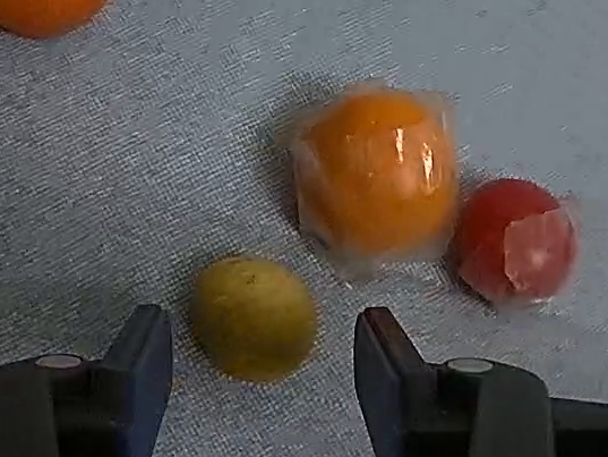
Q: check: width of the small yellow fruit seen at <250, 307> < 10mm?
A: no
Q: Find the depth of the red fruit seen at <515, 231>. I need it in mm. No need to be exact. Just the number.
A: 201
